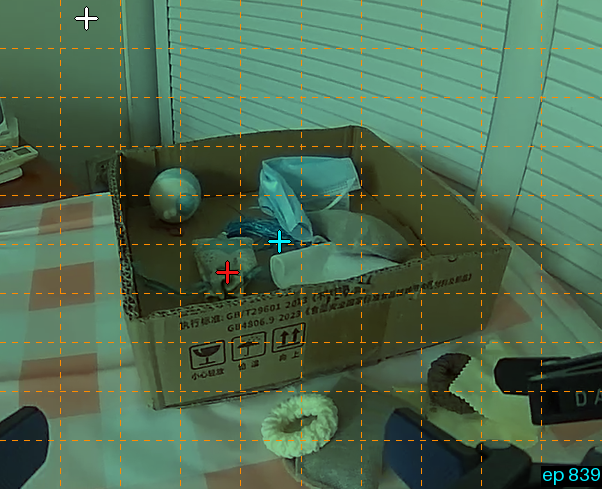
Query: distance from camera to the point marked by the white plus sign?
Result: ~90.4 cm.
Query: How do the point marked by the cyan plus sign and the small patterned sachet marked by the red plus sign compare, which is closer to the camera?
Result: The small patterned sachet marked by the red plus sign.
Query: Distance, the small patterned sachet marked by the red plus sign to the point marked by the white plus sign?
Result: ~81.5 cm.
